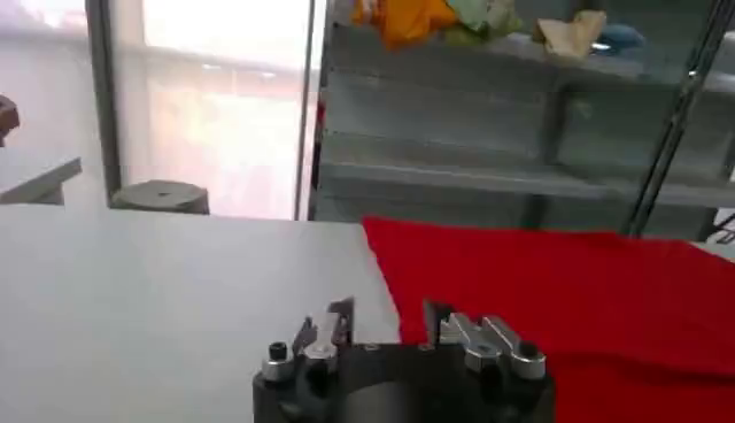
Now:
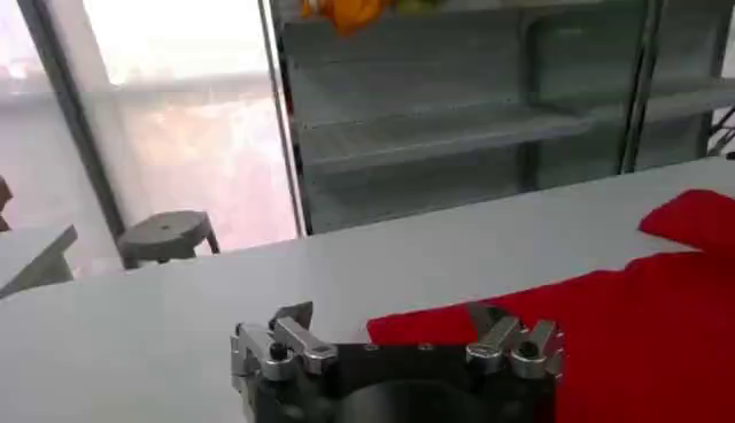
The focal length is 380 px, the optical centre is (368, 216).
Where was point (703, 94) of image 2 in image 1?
[713, 191]
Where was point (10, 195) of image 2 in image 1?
[18, 123]
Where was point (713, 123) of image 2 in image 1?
[715, 223]
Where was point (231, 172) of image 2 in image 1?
[241, 158]
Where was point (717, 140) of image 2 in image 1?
[715, 240]
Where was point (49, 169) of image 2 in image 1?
[63, 111]
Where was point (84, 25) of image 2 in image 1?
out of view
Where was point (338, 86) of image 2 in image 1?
[367, 99]
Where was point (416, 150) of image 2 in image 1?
[431, 176]
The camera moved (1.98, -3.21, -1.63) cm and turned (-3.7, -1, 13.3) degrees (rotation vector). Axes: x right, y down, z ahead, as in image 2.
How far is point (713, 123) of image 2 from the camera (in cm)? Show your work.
In image 1: (715, 223)
Lens distortion: small
Corrected for the turn = (715, 223) rotated by (3.7, 1, -13.3) degrees = (719, 116)
Disparity in y = 116 - 123 = -7 px, too small to triangulate
Depth ≈ 175.6 cm
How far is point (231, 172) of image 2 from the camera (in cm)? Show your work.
In image 1: (241, 158)
Lens distortion: small
Corrected for the turn = (241, 158) rotated by (3.7, 1, -13.3) degrees = (234, 164)
Disparity in y = 164 - 172 = -8 px, too small to triangulate
Depth ≈ 148.1 cm
